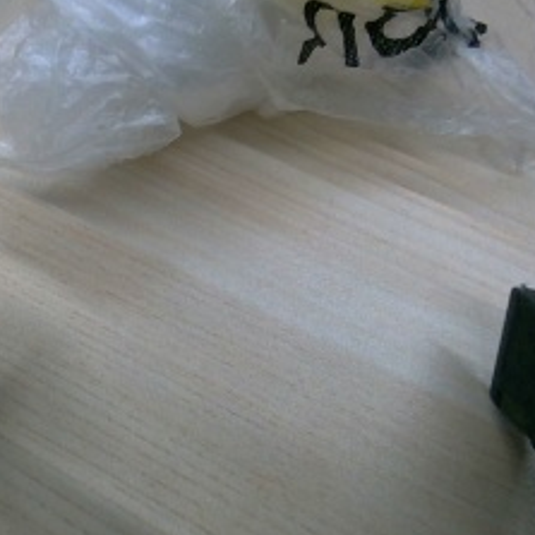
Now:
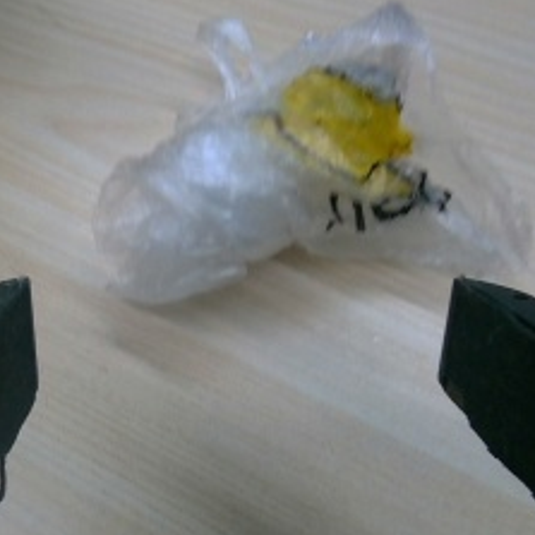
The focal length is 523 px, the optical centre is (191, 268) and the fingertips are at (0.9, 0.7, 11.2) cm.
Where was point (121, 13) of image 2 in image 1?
out of view
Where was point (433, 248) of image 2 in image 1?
[458, 108]
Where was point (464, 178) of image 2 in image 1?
out of view
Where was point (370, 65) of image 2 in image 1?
out of view
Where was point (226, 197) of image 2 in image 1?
out of view
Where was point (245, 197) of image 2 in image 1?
out of view
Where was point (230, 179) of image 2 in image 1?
out of view
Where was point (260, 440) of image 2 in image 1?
[199, 378]
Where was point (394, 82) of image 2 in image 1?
out of view
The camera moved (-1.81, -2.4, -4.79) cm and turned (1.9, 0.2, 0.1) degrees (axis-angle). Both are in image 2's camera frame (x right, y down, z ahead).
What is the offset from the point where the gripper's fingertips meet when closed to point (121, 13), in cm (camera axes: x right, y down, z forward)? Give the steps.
In image 1: out of view, so can't triangulate
Estimated depth ≈ 23.7 cm
Right of the camera = (x − centre x) × depth ÷ focal length = (121 − 191) × 23.7 ÷ 523 = -3.2 cm
Down from the camera = (y − centre y) × depth ÷ focal length = (13 − 268) × 23.7 ÷ 523 = -11.6 cm
Offset = (right, down, depth) − fingertips = (-3.2, -11.6, 23.7) − (0.9, 0.7, 11.2) = (-4.1, -12.3, 12.5) cm
Would closing now pinch that exact spot? no
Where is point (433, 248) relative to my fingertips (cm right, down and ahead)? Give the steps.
In image 1: (458, 108)
Lens distortion: small
Corrected for the turn = (458, 108) rotated by (-1.9, -0.2, -0.1) degrees = (453, 127)
Shift in y = 127 − 248 = -121 px
Pixels from centre = 127 − 268 = -141 px
Depth = (focal length × move down − pixels from centre × move ahead) ÷ shift = (523 × (-2.4) − (-141) × (-4.79)) ÷ (-121) = (-1255.2 − 675.39) ÷ (-121) = -1930.59 ÷ (-121) = 16.0 cm
Right of the camera = (x − centre x) × depth ÷ focal length = (433 − 191) × 16.0 ÷ 523 = 7.4 cm
Down from the camera = (y − centre y) × depth ÷ focal length = (248 − 268) × 16.0 ÷ 523 = -0.6 cm
Offset = (right, down, depth) − fingertips = (7.4, -0.6, 16.0) − (0.9, 0.7, 11.2) = (6.5, -1.3, 4.8) cm
Would closing now pinch that exact spot? no
